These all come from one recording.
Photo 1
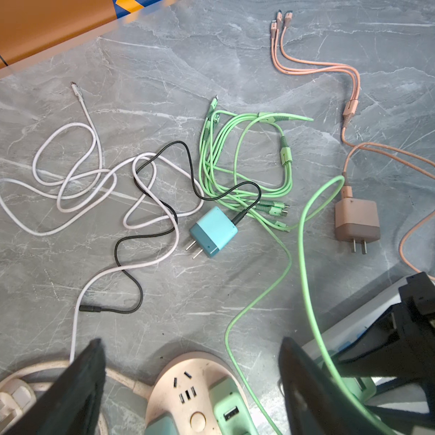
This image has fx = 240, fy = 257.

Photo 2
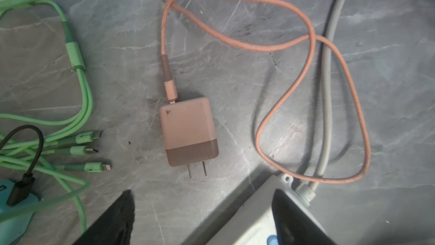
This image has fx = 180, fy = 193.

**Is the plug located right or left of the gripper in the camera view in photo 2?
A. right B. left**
B. left

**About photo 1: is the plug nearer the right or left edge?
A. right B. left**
A. right

